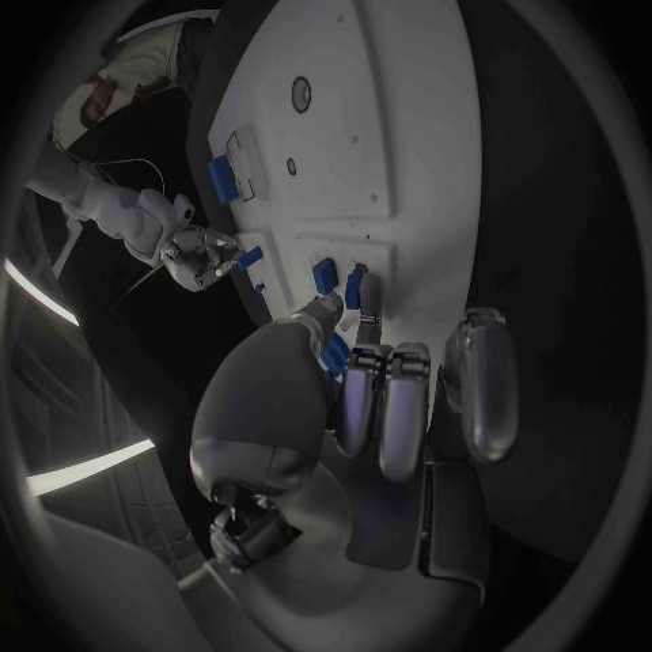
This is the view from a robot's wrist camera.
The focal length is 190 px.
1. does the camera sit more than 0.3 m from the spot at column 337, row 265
no
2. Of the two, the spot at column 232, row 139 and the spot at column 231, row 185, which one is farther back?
spot at column 231, row 185
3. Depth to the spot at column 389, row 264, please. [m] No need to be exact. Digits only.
0.12
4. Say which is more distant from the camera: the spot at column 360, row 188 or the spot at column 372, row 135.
spot at column 360, row 188
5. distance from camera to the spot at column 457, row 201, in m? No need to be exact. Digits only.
0.07
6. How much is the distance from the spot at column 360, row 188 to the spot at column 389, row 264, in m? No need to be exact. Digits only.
0.04
